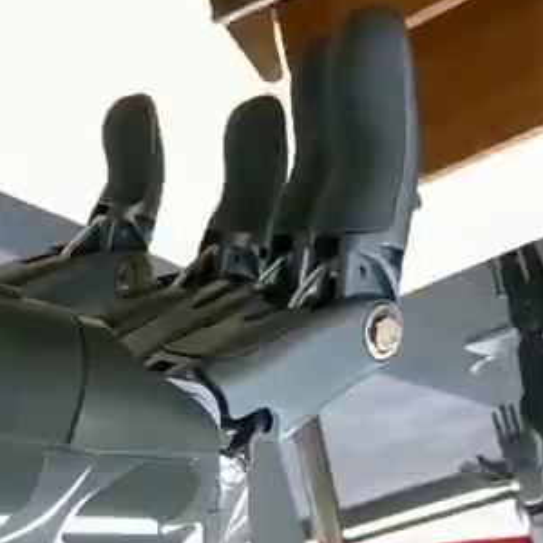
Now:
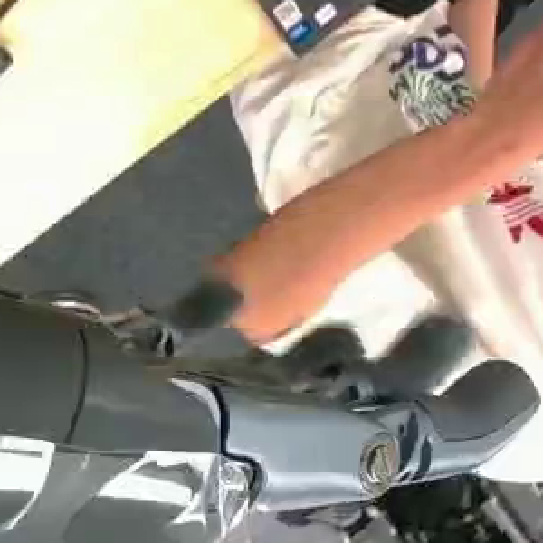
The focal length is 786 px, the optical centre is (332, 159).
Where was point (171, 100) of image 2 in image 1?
[540, 220]
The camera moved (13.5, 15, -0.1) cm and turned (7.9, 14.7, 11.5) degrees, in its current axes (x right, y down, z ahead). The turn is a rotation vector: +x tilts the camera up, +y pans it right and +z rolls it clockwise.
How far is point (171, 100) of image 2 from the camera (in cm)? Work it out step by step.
Match in image 1: (540, 220)
Lens distortion: small
With the camera's turn undone = (540, 220) rotated by (-7.9, -14.7, -11.5) degrees = (355, 304)
Shift in y = 304 - 100 = 204 px
Pixels from centre = 304 - 159 = 145 px
Depth = (focal length × move down - pixels from centre × move ahead) / shift = (786 × 15 - 145 × (-0.1)) / 204 = (11790 - (-14.5)) / 204 = 11804.5 / 204 = 57.9 cm
